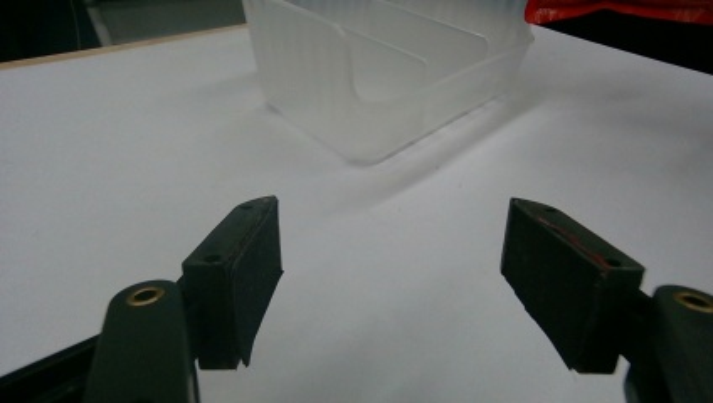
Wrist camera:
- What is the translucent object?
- It is a plastic bin or container with a cut-out in its side.
- Work out how far point column 683, row 299 is from the camera's viewpoint.
- 6 centimeters
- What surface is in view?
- It is a smooth white tabletop.
- What distance separates the tray at column 396, row 68 from point column 518, row 262?
- 20 centimeters
- Does the camera see the tray at column 396, row 68 from a shorter distance than point column 579, row 232? Reply YES or NO.
- NO
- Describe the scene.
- Two dark gripper jaws are held open over a white surface. Beyond them sits a translucent plastic container, and part of something red and black shows at the upper right. The area between the jaws is empty.
